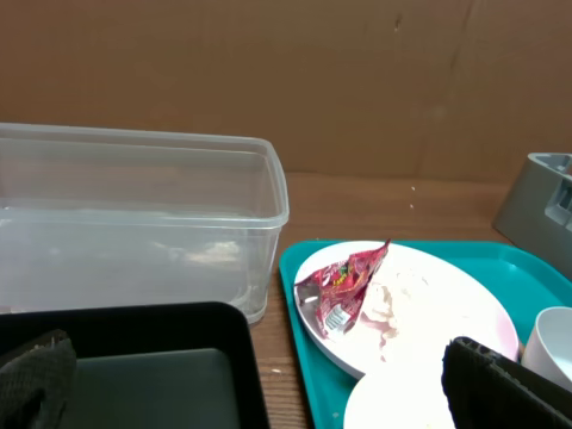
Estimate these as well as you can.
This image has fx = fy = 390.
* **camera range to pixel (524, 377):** 74 mm
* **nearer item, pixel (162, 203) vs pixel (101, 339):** pixel (101, 339)
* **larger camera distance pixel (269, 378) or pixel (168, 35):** pixel (168, 35)
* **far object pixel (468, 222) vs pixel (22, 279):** pixel (468, 222)
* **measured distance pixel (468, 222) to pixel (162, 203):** 410 mm
